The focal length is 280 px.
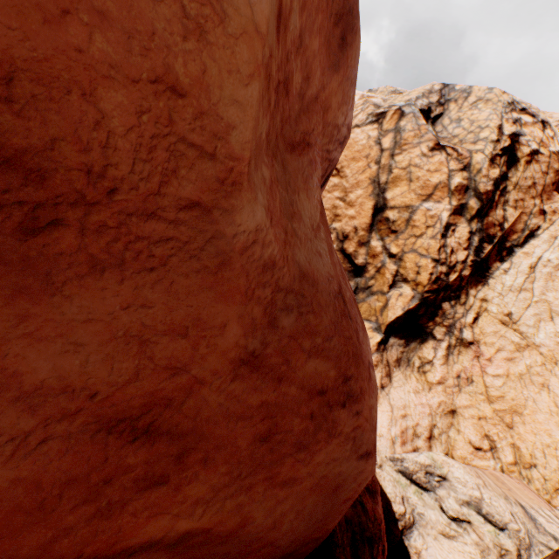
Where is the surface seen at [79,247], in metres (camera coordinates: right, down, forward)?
(-0.78, -0.12, 1.09)

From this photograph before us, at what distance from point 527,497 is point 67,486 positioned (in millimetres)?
20027

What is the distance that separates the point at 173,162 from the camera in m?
1.19

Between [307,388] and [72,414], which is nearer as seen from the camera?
[72,414]

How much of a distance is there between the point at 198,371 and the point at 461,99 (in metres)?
24.7

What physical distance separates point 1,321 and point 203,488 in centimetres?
157

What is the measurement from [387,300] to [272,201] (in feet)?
59.6

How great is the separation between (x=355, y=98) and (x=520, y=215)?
14403 mm

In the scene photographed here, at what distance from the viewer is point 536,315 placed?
17922mm

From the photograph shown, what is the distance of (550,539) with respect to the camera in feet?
37.3

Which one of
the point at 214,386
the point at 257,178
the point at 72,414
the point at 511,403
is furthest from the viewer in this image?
the point at 511,403

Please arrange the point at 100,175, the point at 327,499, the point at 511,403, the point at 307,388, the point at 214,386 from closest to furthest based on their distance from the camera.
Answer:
the point at 100,175 → the point at 214,386 → the point at 307,388 → the point at 327,499 → the point at 511,403

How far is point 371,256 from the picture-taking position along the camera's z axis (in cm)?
1923

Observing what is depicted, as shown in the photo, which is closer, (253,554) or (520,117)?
(253,554)

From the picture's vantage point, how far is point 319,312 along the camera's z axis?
2488mm

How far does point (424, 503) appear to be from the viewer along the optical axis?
13.1 meters

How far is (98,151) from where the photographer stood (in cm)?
100

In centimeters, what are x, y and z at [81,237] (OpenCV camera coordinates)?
(-76, -16, 108)

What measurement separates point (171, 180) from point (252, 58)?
0.67 m

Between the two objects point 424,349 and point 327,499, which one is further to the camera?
point 424,349

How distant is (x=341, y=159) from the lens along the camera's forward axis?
66.4 feet

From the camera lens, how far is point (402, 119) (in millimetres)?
18297

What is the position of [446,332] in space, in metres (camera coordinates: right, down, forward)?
(10.77, 3.40, 18.00)
